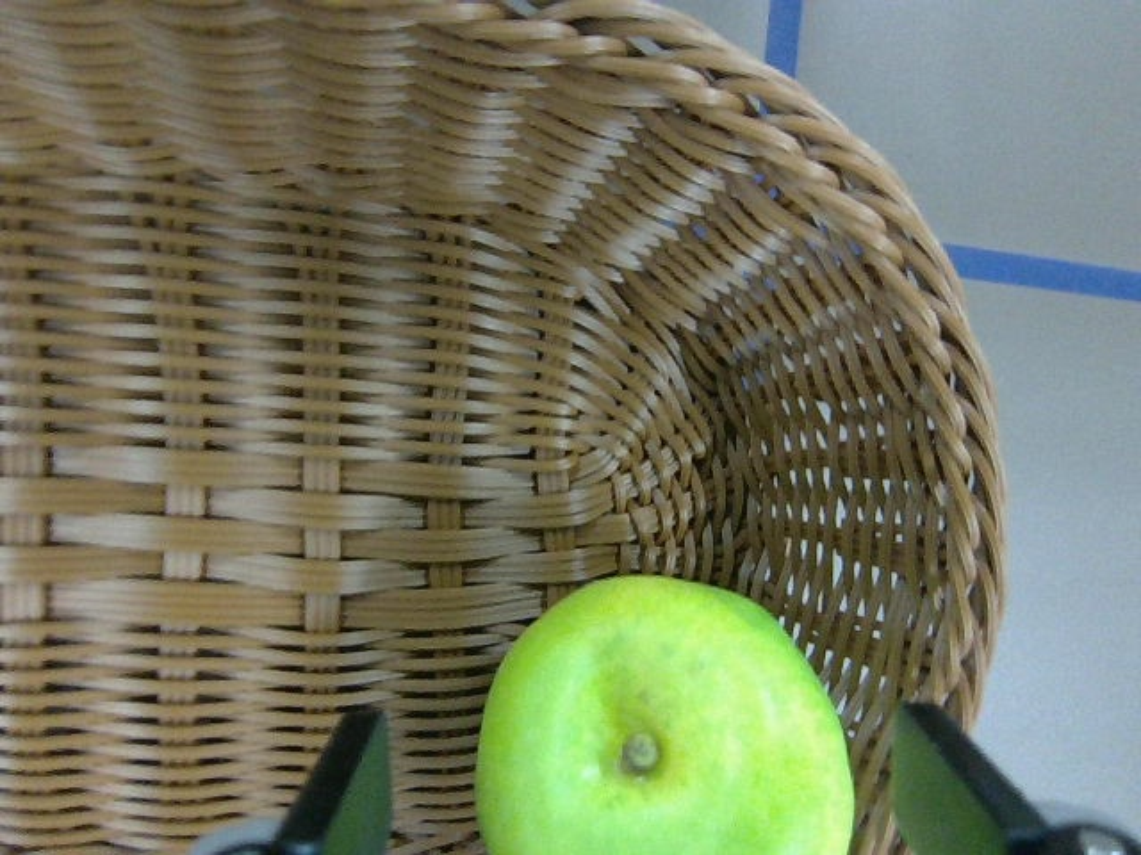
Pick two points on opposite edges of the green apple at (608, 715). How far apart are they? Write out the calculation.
Real span ≈ 8.1 cm
Edges: (484, 715), (837, 715)
Apparent span = 837 - 484 = 353 px
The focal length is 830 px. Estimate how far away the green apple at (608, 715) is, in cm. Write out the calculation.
Depth = focal length · real span / apparent span = 830 · 8.1 / 353 = 19.0 cm
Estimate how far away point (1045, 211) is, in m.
0.271
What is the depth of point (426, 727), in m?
0.222
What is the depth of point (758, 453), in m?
0.235
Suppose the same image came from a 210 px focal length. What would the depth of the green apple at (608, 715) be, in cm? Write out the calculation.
Depth = focal length · real span / apparent span = 210 · 8.1 / 353 = 4.8 cm
